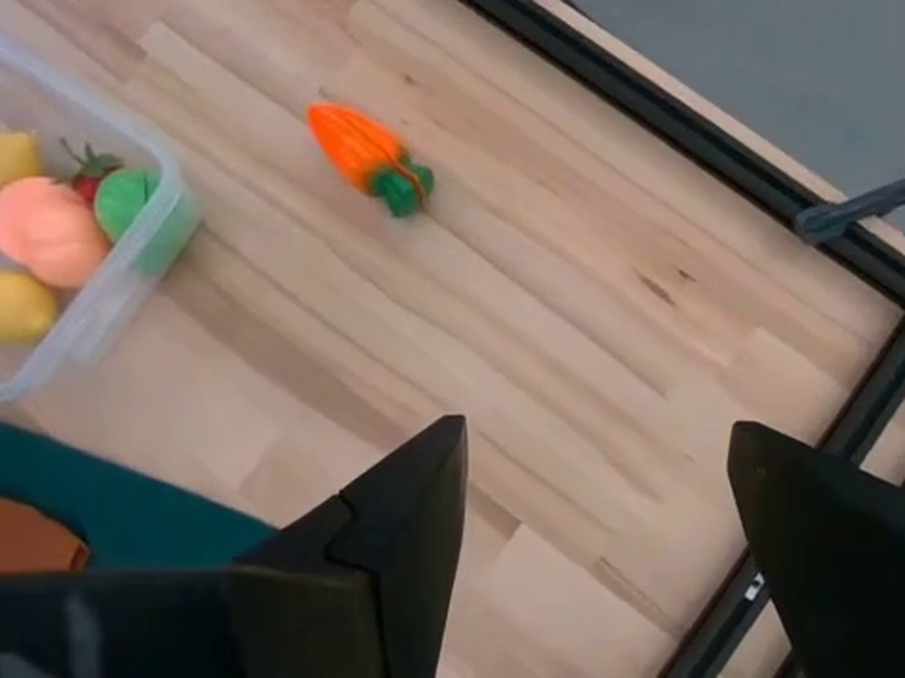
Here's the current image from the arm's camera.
how far forward must the claw go to be level with the orange toy carrot
[A] 142 mm [B] 292 mm [C] 69 mm
Answer: B
What's the approach distance from the fingertips to the red strawberry at <100, 164>?
[A] 655 mm [B] 296 mm [C] 441 mm
Answer: B
Relative to the gripper's current aim, how far over and up or down is the orange toy carrot?
[A] left 110 mm, down 31 mm [B] right 110 mm, up 31 mm [C] left 110 mm, up 31 mm [D] right 110 mm, down 31 mm
Answer: C
Gripper-to-red strawberry at <100, 164> alignment offset, please.
[A] left 277 mm, up 24 mm [B] right 277 mm, down 24 mm [C] left 277 mm, down 24 mm [D] right 277 mm, up 24 mm
Answer: A
